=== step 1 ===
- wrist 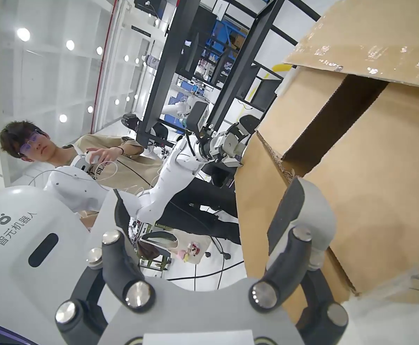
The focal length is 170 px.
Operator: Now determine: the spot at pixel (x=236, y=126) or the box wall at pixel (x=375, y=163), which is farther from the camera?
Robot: the spot at pixel (x=236, y=126)
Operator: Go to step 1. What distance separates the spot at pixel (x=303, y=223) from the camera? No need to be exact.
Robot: 8 cm
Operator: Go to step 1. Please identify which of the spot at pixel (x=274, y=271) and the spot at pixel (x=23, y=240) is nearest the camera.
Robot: the spot at pixel (x=274, y=271)
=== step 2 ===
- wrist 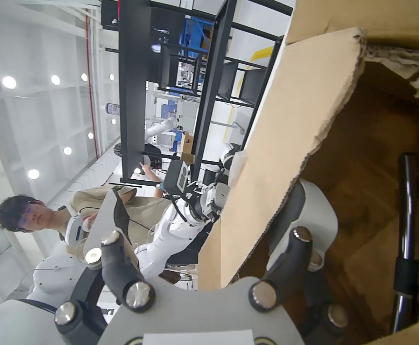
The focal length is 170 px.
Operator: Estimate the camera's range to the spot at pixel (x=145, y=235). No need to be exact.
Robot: 83 cm
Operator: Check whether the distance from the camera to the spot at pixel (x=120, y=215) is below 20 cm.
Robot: yep
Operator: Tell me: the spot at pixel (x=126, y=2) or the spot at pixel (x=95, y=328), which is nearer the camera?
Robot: the spot at pixel (x=95, y=328)
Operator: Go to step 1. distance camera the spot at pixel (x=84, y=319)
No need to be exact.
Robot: 6 cm
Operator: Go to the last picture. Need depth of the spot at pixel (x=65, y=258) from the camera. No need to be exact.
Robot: 47 cm
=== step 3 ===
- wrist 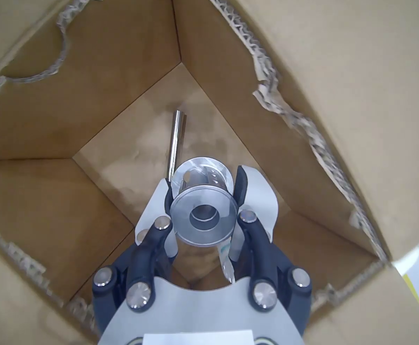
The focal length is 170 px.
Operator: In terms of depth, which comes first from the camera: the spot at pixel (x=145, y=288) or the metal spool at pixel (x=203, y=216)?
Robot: the spot at pixel (x=145, y=288)
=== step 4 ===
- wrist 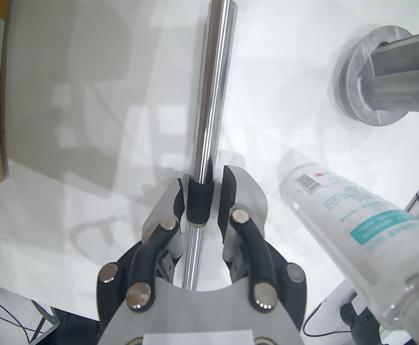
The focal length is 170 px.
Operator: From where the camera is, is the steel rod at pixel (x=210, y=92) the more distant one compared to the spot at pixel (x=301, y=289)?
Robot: yep
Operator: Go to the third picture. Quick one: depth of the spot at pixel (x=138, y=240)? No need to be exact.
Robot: 8 cm
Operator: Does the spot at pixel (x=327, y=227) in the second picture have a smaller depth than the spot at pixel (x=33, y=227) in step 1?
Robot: yep
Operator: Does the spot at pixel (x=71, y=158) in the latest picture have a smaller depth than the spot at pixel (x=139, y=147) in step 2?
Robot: yep
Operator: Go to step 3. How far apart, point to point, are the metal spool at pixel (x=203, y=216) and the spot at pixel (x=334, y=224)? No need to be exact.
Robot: 15 cm
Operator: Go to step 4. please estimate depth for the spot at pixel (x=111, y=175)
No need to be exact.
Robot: 13 cm
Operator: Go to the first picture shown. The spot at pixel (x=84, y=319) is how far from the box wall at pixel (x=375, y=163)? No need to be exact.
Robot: 19 cm
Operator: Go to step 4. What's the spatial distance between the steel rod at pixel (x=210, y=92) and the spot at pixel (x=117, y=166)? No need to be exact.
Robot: 9 cm
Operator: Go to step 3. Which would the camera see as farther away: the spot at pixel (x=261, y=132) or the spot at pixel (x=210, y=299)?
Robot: the spot at pixel (x=261, y=132)
